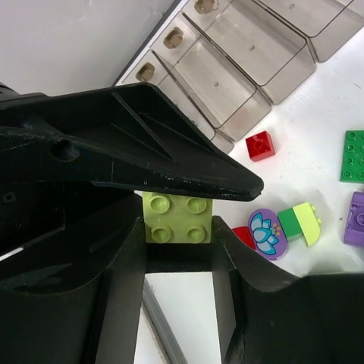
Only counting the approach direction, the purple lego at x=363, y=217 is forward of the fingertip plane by 3.9 inches.
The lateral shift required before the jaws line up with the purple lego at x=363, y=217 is 7.7 inches to the right.
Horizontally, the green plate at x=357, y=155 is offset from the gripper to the right.
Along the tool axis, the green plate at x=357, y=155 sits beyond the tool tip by 6.6 inches.
